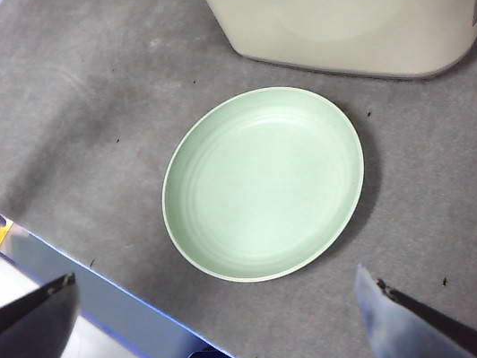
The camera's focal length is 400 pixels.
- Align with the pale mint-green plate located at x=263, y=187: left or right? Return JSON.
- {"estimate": "right"}
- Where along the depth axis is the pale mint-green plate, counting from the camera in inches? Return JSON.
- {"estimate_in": 15.6}
